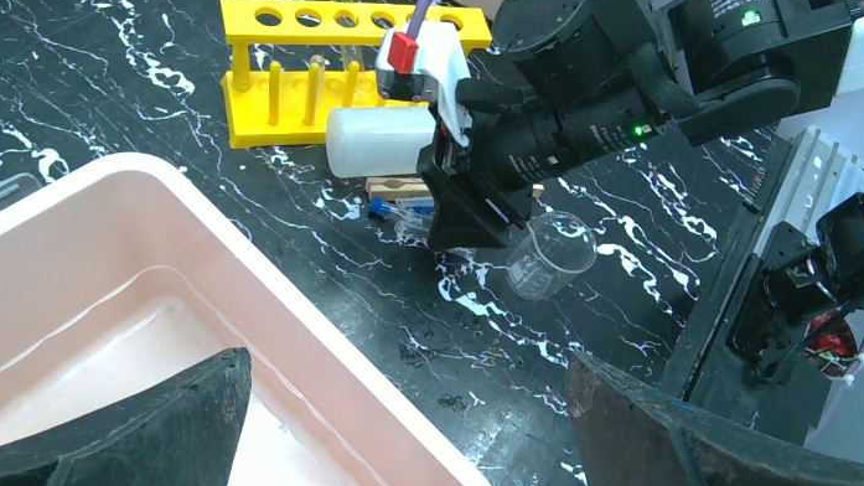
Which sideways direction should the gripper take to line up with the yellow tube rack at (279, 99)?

left

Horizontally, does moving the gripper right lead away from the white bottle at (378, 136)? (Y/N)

Y

